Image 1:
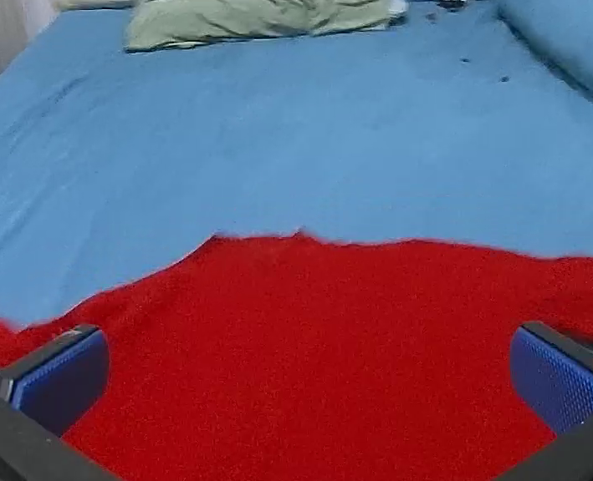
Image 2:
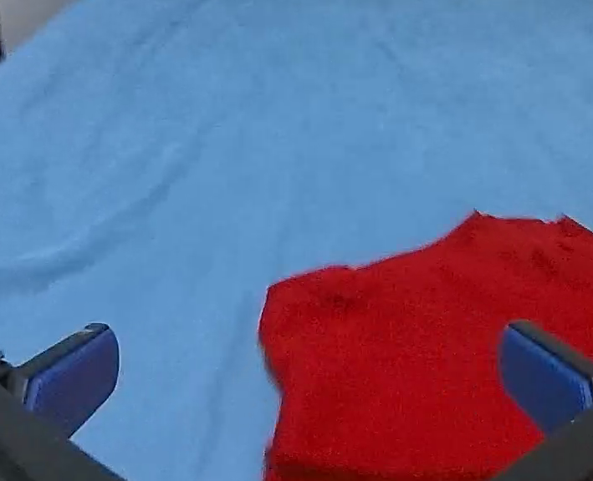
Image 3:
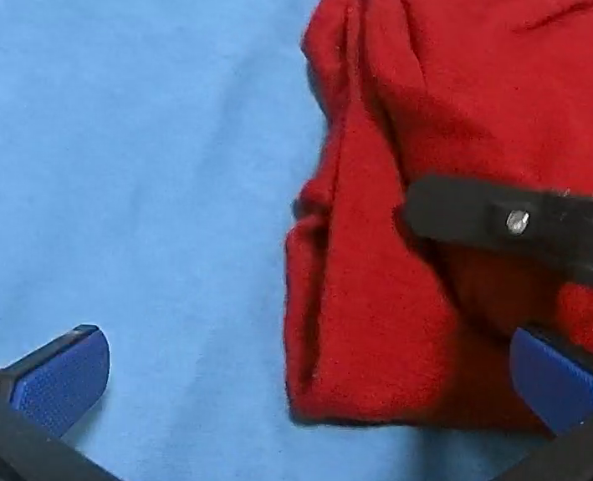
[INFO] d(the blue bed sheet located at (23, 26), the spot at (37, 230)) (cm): 10
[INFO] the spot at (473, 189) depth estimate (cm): 15
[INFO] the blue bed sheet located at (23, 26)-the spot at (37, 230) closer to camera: spot at (37, 230)
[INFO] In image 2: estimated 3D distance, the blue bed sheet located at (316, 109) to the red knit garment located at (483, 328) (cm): 34
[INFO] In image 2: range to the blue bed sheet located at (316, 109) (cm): 66
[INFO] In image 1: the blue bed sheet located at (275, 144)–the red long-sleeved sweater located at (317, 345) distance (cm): 43
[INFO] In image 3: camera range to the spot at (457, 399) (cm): 16
